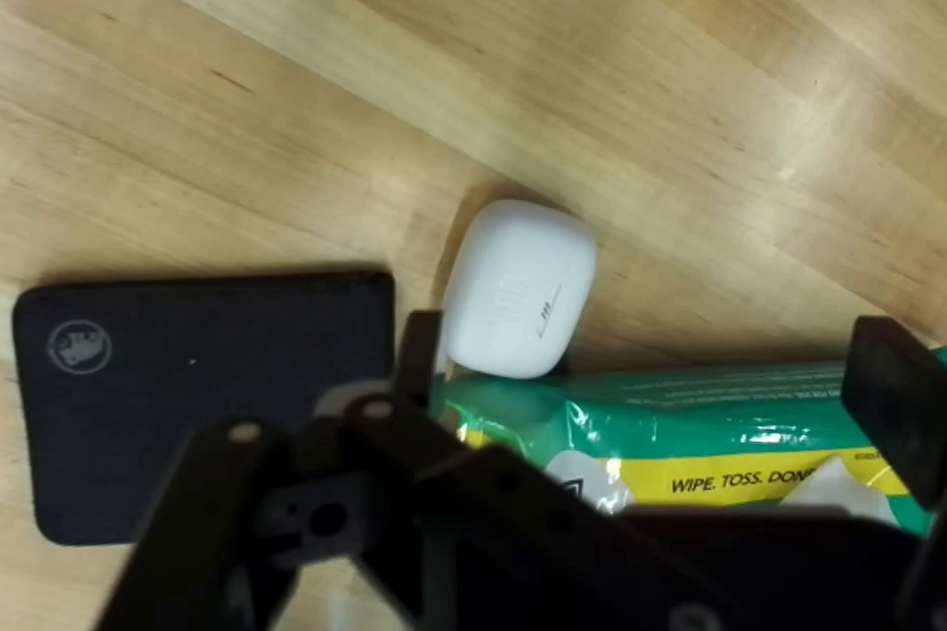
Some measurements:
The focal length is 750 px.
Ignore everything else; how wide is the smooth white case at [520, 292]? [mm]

It's about 47 millimetres across.

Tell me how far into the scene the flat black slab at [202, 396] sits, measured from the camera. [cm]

I'd say 25.0 centimetres.

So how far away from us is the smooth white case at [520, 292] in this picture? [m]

Its depth is about 0.249 metres.

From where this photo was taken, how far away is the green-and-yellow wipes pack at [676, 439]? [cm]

Somewhere near 26.3 centimetres.

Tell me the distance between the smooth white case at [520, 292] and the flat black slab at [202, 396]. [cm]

Somewhere around 11.2 centimetres.

